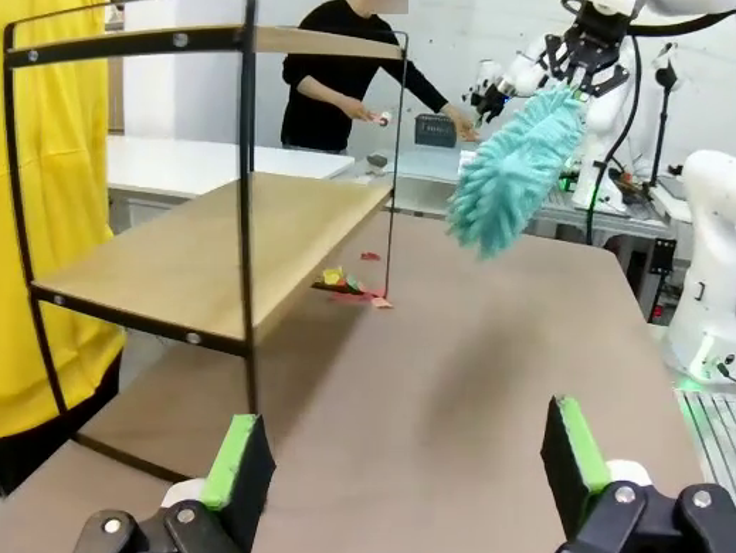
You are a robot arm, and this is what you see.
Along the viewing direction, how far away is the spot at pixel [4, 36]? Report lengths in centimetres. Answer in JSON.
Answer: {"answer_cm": 26.4}
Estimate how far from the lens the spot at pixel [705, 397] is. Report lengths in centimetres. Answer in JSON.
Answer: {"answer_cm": 71.5}
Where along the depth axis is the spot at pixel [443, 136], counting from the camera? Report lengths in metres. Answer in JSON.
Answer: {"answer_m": 2.403}
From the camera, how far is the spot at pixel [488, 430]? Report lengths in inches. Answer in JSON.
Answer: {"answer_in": 18.6}
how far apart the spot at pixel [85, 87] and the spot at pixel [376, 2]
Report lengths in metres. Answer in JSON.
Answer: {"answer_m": 1.358}
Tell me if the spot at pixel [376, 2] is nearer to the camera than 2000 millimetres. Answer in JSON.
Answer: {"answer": true}
